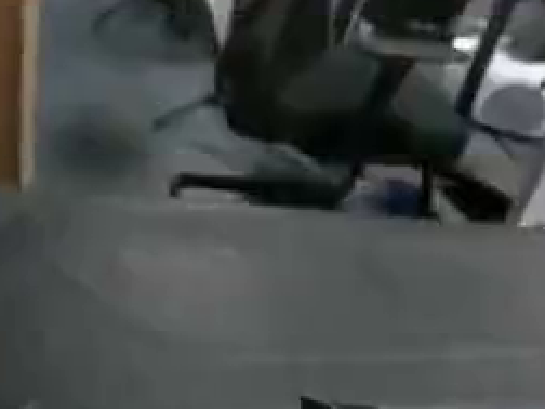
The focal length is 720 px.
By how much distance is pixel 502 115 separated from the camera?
3.051 m

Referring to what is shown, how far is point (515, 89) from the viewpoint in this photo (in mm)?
2970

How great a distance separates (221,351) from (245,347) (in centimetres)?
1.3

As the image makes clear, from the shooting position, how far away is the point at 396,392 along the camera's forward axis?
1.146 feet

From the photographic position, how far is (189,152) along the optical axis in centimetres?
234.7

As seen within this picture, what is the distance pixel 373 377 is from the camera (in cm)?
35.4

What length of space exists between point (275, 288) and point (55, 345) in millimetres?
130

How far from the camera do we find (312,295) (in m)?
0.399

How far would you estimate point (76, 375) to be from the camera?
11.98 inches

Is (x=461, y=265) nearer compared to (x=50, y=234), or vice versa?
(x=50, y=234)

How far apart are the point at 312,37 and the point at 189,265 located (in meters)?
1.154

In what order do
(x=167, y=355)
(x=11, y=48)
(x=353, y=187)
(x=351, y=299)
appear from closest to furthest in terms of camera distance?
(x=167, y=355)
(x=351, y=299)
(x=11, y=48)
(x=353, y=187)

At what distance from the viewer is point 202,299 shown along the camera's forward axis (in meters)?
0.373

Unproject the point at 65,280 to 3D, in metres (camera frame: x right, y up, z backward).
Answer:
(-0.107, -0.039, -0.357)

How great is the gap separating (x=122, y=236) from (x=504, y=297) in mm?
225

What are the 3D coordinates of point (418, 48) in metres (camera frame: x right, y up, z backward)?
(0.263, 0.288, -1.423)

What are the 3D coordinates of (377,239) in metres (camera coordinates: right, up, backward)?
(0.063, -0.023, -0.467)

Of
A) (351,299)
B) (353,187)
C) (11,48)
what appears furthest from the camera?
(353,187)

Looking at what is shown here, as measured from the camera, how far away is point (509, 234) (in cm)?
51.1

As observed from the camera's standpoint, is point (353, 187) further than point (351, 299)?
Yes

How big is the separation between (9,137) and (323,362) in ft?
2.214

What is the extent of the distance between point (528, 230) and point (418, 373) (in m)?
0.195
